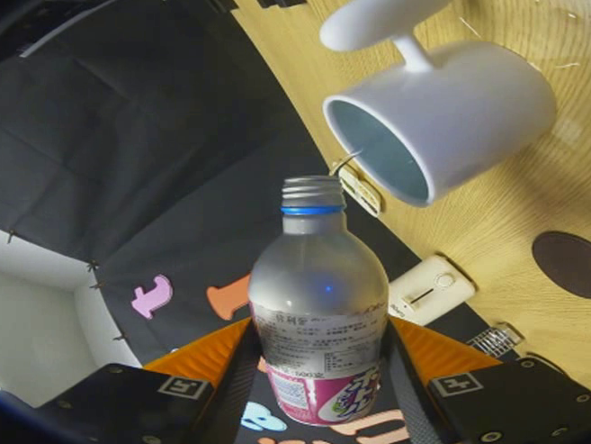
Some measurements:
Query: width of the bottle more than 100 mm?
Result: no
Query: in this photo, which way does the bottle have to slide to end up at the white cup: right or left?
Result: right
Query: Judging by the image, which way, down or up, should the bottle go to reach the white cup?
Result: up
